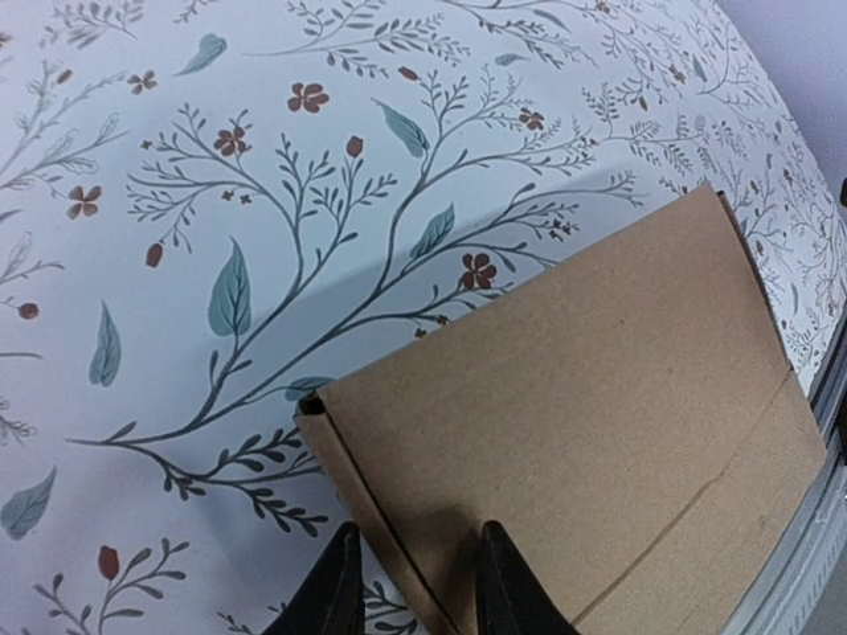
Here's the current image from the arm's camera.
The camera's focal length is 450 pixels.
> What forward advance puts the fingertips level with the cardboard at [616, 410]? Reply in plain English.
Moving straight along its axis, the tool tip reaches the level of the cardboard at [616, 410] after 2.8 cm.
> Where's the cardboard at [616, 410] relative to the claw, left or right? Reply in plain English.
The side of the gripper that the cardboard at [616, 410] is on is the right.
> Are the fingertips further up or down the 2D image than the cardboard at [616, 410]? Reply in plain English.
The fingertips are further down in the 2D image.
